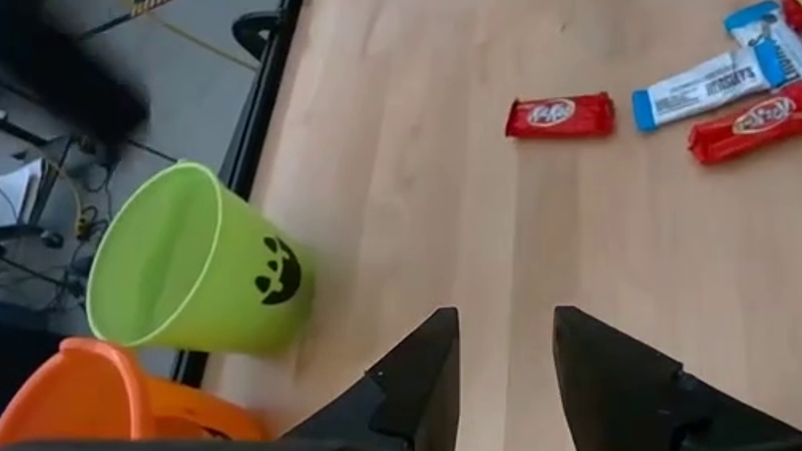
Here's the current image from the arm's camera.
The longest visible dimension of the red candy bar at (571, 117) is eighty millimetres.
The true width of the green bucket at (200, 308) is one hundred sixty-seven millimetres.
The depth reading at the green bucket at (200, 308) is three hundred fifty-one millimetres.
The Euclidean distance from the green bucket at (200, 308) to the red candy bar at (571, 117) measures two hundred ninety-five millimetres.
